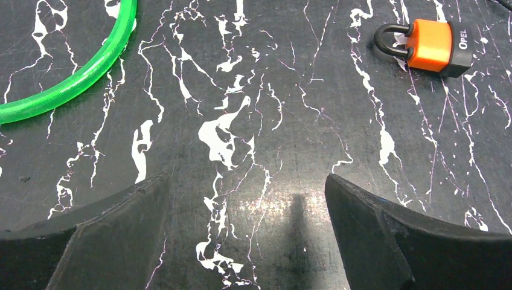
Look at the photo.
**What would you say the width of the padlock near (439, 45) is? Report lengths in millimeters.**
It's about 41 millimeters across.

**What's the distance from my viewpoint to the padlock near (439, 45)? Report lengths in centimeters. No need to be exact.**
The padlock near (439, 45) sits about 20 centimeters away.

